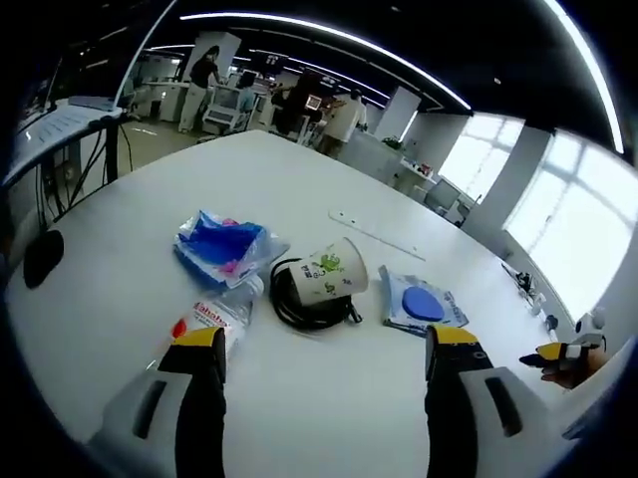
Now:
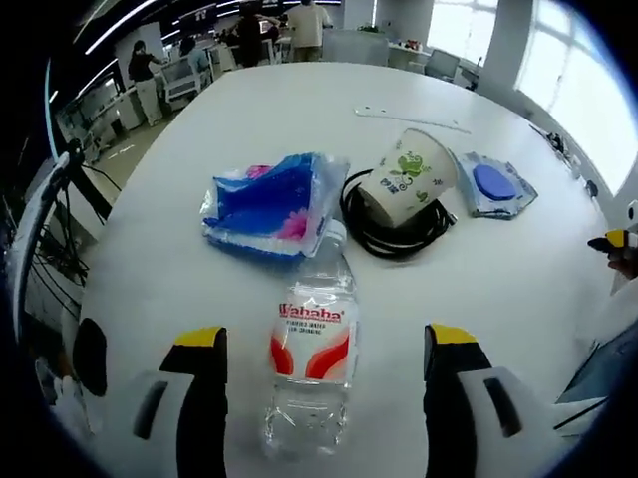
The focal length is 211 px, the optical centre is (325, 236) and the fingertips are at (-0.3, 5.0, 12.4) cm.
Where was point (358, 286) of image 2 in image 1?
[253, 324]
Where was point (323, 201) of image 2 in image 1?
[255, 260]
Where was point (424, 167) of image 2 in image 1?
[339, 267]
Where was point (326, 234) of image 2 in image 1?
[247, 281]
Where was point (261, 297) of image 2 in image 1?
[188, 302]
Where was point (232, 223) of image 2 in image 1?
[196, 247]
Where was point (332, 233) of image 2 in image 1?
[251, 283]
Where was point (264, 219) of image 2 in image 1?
[215, 254]
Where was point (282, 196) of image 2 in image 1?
[233, 245]
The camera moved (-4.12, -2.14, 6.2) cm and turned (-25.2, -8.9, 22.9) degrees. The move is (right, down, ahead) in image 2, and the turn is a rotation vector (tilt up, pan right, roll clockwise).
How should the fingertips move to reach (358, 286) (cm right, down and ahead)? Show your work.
In image 1: (253, 324)
Lens distortion: too large to triangulate
Estimated depth ≈ 17.5 cm
Right of the camera ≈ 2.8 cm
Down from the camera ≈ 4.3 cm
From the fingertips = (right, down, depth) − fingertips = (2.8, 4.3, 17.5) − (-0.3, 5.0, 12.4) = (3.1, -0.7, 5.1) cm
Between the fingers? no
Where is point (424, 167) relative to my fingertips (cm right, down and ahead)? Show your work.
In image 1: (339, 267)
Lens distortion: too large to triangulate
Estimated depth ≈ 15.5 cm
Right of the camera ≈ 8.2 cm
Down from the camera ≈ -5.7 cm
From the fingertips = (right, down, depth) − fingertips = (8.2, -5.7, 15.5) − (-0.3, 5.0, 12.4) = (8.5, -10.7, 3.1) cm
Between the fingers? no
